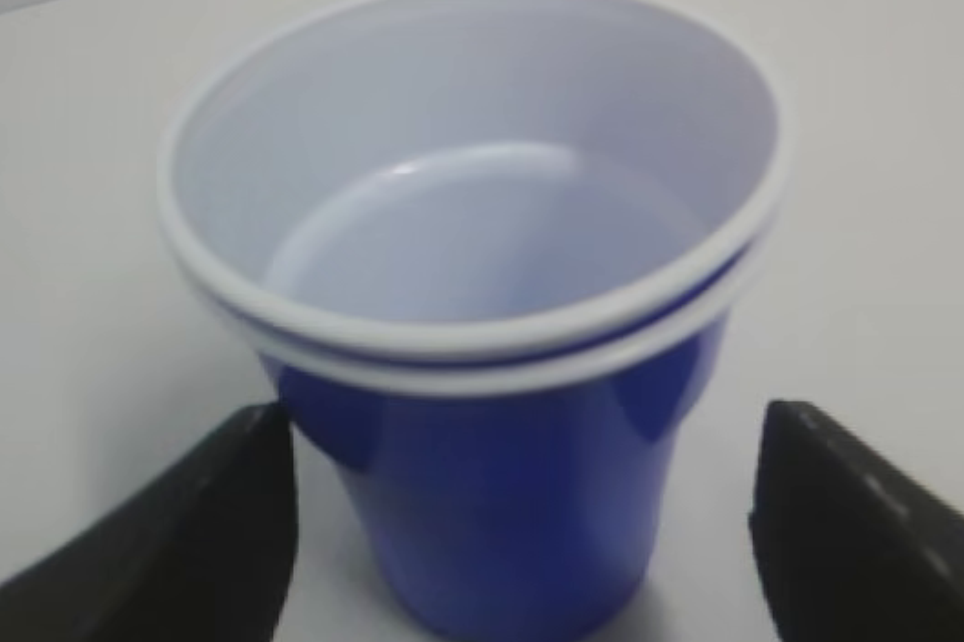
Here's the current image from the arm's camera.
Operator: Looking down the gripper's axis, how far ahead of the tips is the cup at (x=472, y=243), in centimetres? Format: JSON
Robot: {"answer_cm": 3.0}
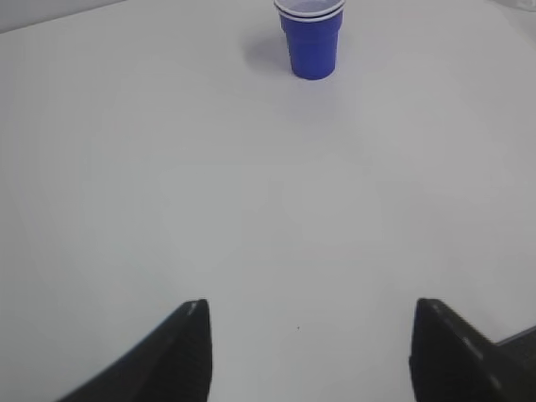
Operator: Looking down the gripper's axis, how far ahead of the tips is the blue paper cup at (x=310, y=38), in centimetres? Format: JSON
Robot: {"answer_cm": 39.4}
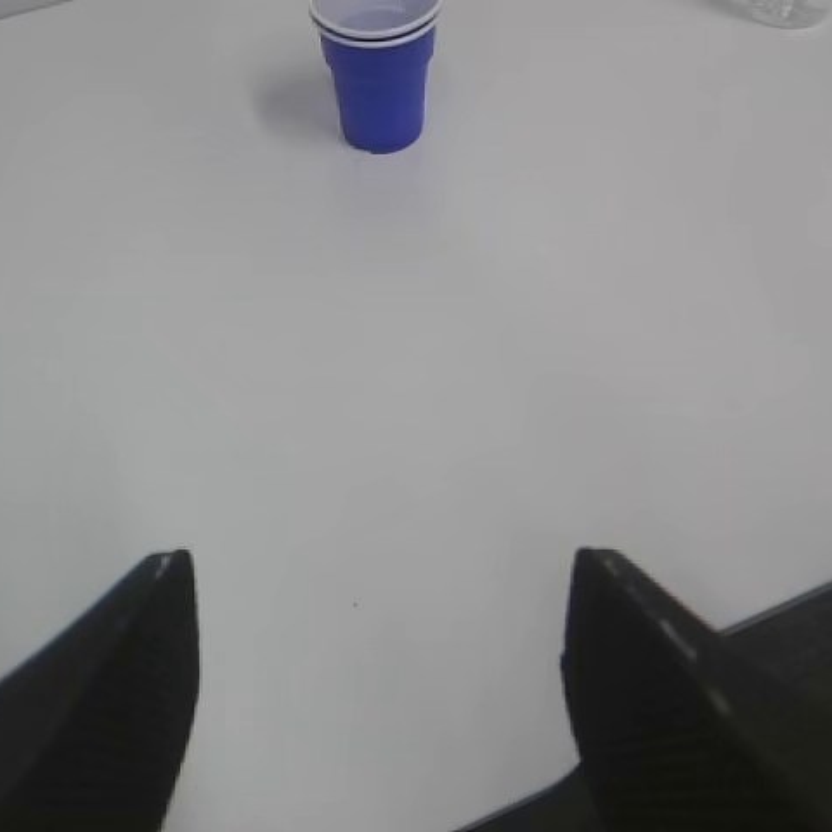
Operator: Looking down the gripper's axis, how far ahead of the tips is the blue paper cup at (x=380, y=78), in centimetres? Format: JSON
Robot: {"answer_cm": 39.7}
